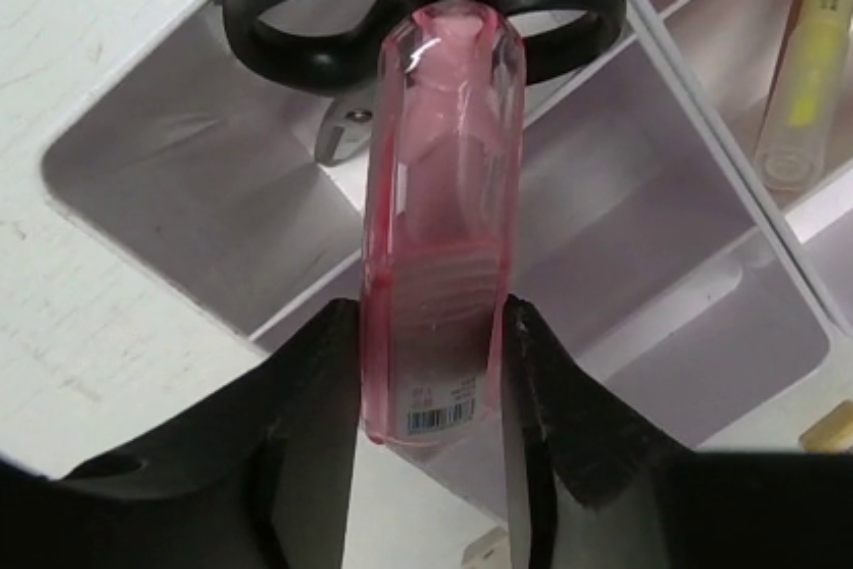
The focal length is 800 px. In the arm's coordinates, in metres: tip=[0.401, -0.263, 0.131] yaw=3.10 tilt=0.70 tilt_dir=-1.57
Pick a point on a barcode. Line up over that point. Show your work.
Barcode: pixel (427, 421)
Where the gripper would land: (431, 319)
Offset right in the picture ~ 0.001 m
Offset up in the picture ~ -0.017 m
Picture right, in the arm's axes = (cos(yaw), sin(yaw)) = (cos(3.10), sin(3.10)) = (-0.999, 0.042)
Picture up, in the arm's axes = (-sin(yaw), cos(yaw)) = (-0.042, -0.999)
Move = offset right * picture right + offset up * picture up = 0.001 * (-0.999, 0.042) + (-0.017) * (-0.042, -0.999) = (0.000, 0.017) m
Goal = tip + move = (0.401, -0.263) + (0.000, 0.017) = (0.401, -0.246) m
Length of the move = sqrt(0.000**2 + 0.017**2) = 0.017 m
Lined up to begin with (within 0.02 m)? 0.017 < 0.02, so yes
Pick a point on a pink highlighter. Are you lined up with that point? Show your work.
Pink highlighter: pixel (449, 100)
Where the gripper would land: (431, 319)
Offset right in the picture ~ 0.005 m
Offset up in the picture ~ 0.040 m
Picture right, in the arm's axes = (cos(yaw), sin(yaw)) = (cos(3.10), sin(3.10)) = (-0.999, 0.042)
Picture up, in the arm's axes = (-sin(yaw), cos(yaw)) = (-0.042, -0.999)
Move = offset right * picture right + offset up * picture up = 0.005 * (-0.999, 0.042) + 0.040 * (-0.042, -0.999) = (-0.007, -0.040) m
Goal = tip + move = (0.401, -0.263) + (-0.007, -0.040) = (0.394, -0.303) m
Length of the move = sqrt((-0.007)**2 + (-0.040)**2) = 0.041 m
Lined up (within 0.02 m)? 0.041 >= 0.02, so no
